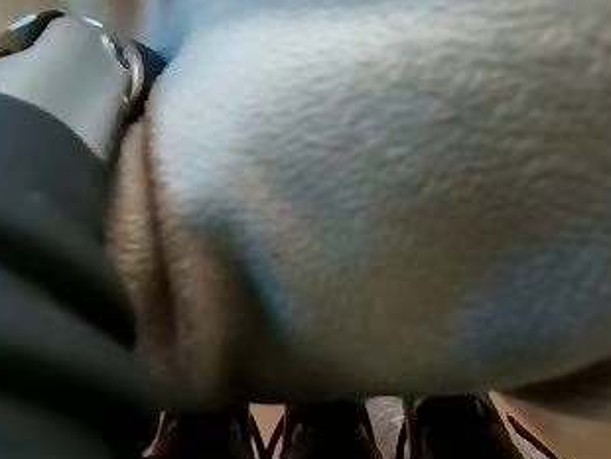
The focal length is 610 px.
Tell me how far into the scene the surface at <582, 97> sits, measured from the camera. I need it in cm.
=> 6.3 cm.
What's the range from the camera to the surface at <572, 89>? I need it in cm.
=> 6.2 cm.
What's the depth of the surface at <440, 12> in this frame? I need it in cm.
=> 6.3 cm.
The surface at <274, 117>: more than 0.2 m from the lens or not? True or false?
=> False.
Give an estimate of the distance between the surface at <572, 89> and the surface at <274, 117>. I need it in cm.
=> 3.0 cm.
